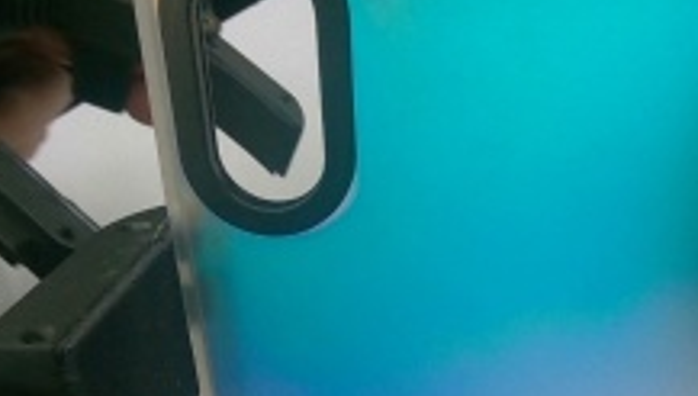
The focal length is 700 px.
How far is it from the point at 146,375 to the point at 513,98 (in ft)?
0.168

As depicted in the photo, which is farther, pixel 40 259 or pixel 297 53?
pixel 297 53

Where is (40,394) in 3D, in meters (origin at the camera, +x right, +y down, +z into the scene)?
(-0.028, 0.018, 0.066)

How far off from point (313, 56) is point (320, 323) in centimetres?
39.5

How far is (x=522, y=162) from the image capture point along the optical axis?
77mm

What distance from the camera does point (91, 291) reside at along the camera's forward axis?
76 millimetres

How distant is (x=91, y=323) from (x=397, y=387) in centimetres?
3.8

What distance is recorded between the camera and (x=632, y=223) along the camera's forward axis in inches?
3.04

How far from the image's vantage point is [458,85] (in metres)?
0.077

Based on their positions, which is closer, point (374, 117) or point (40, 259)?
point (374, 117)

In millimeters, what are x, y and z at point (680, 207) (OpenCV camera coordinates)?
(38, 1, 76)

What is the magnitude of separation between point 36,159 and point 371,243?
458 mm

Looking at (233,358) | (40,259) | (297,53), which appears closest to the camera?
(233,358)

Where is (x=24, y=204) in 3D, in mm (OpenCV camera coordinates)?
(-72, 2, 164)

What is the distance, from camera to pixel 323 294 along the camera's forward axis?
3.40 inches

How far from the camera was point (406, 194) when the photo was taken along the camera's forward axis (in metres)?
0.081

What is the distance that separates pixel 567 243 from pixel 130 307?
0.049 meters

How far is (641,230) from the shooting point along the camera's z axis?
0.077 meters

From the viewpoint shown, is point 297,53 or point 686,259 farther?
point 297,53

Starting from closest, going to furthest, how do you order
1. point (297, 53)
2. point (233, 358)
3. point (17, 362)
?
1. point (17, 362)
2. point (233, 358)
3. point (297, 53)

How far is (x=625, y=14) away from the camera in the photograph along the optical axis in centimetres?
7.2

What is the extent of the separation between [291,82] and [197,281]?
378mm

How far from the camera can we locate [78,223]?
0.541 feet
